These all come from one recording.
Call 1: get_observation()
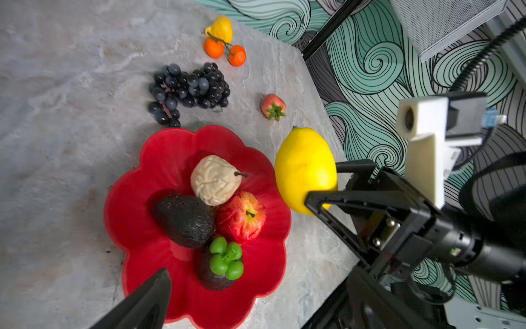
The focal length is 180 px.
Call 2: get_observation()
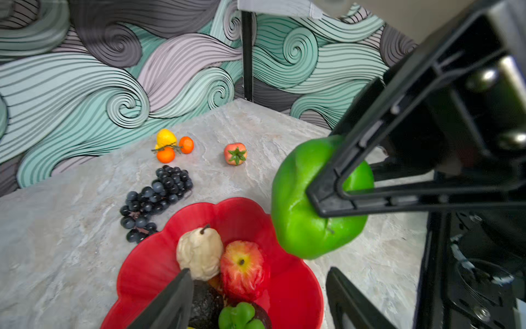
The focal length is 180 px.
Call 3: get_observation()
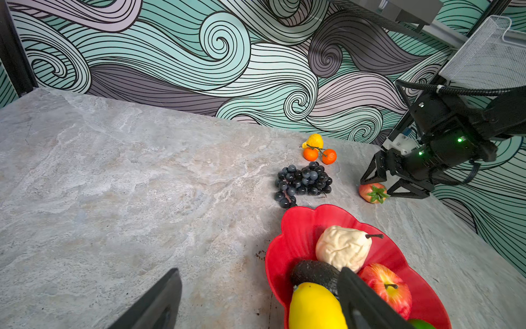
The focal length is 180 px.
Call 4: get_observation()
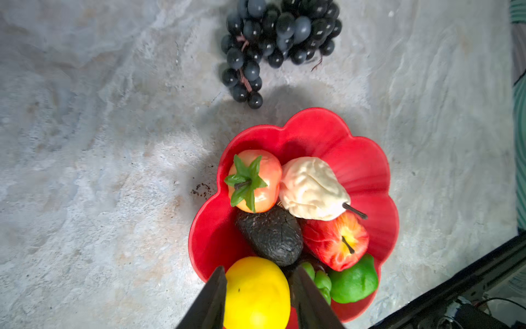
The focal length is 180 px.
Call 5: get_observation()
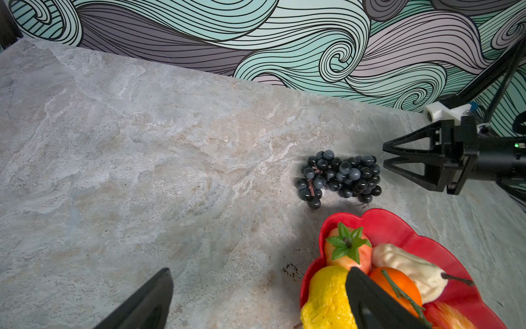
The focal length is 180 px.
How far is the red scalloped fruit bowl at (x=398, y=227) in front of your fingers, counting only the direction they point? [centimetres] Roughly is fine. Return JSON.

{"value_cm": 14}

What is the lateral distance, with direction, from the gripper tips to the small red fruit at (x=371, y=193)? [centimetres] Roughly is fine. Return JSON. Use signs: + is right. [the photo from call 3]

{"right_cm": 27}

